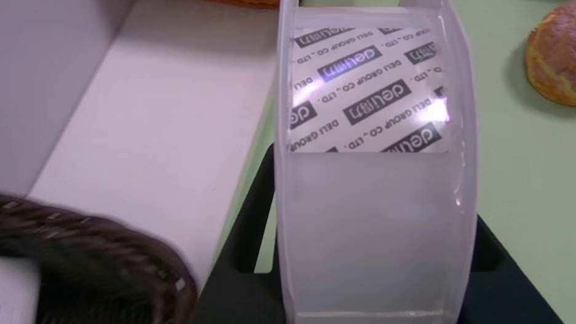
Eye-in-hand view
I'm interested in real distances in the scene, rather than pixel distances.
The distance separating point [232, 287] and point [110, 253] is roughly 12.4 centimetres.
Out of point [342, 255] and point [110, 253], closest to the camera is point [342, 255].
How much farther point [197, 31] is than point [232, 287] from the camera: 28.7 centimetres.
